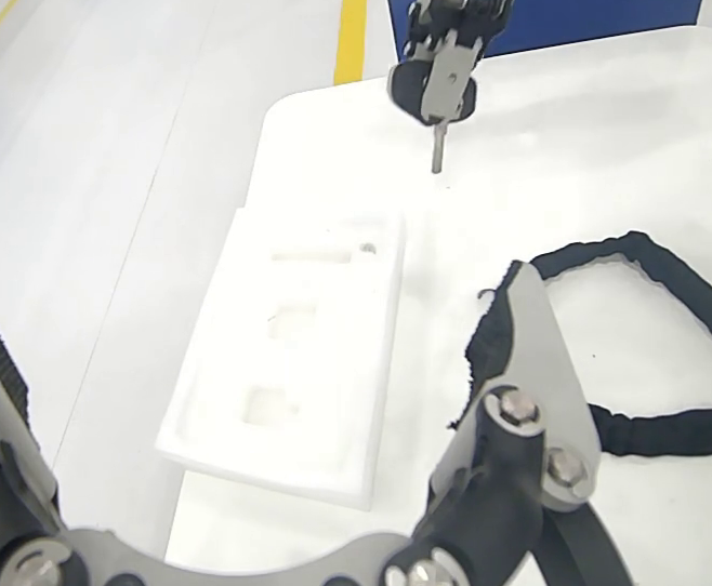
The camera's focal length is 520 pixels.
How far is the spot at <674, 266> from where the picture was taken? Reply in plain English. Looks like 0.50 meters.
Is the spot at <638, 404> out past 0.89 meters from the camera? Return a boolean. False
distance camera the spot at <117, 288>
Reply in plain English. Depth: 1.47 meters.
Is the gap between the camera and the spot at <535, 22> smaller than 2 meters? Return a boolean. True
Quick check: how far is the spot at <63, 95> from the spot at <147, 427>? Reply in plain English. approx 1.76 meters
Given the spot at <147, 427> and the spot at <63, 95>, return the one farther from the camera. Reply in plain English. The farther one is the spot at <63, 95>.
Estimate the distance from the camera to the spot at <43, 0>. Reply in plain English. Looks like 2.81 meters.
